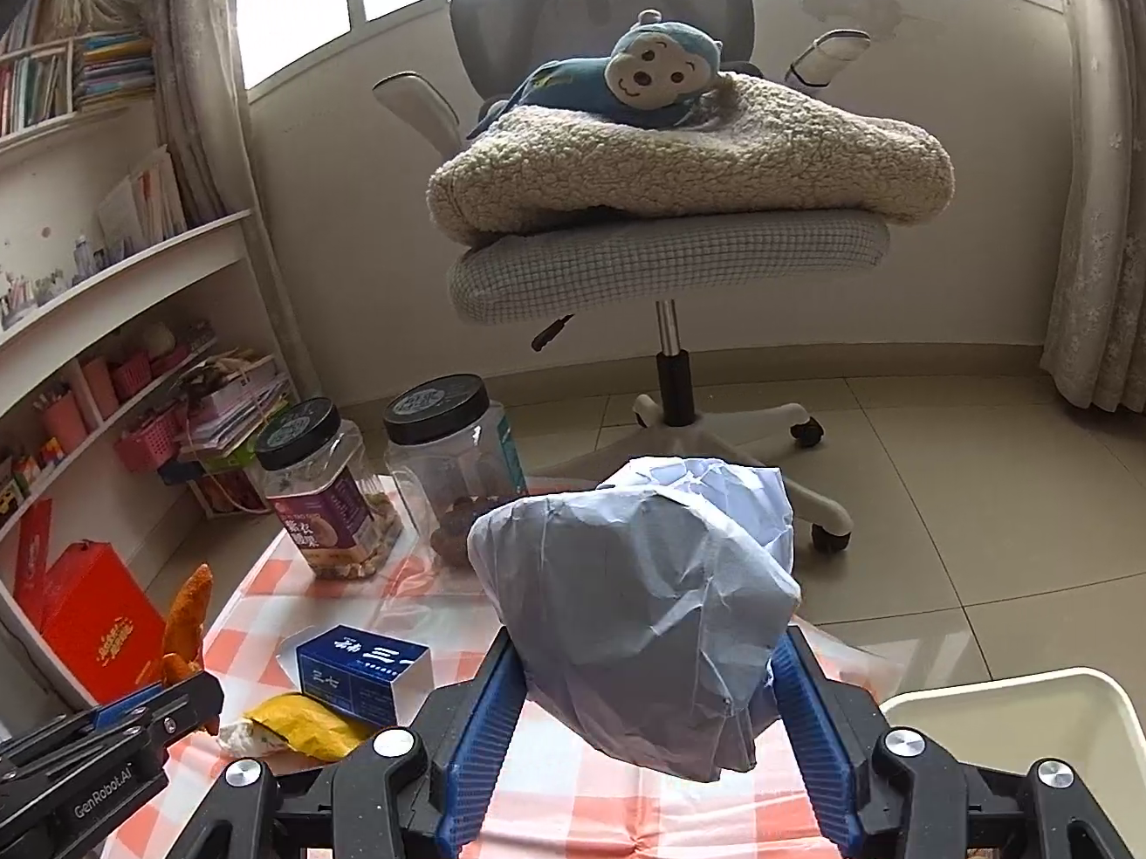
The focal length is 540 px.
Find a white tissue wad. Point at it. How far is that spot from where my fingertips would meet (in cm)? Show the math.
Where the fingertips would meet: at (657, 655), depth ≈ 12.9 cm
White tissue wad: at (645, 612), depth ≈ 9.5 cm
Ahead = object depth - fingertip depth = 9.5 - 12.9 = -3.4 cm
Right of the fingertips ≈ -0.3 cm
Down from the fingertips ≈ -1.8 cm
Distance = √(ahead² + right² + down²) = √((-3.4)² + (-0.3)² + (-1.8)²) = 3.9 cm
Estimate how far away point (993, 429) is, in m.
1.02
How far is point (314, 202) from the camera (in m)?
1.00
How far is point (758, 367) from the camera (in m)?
1.29
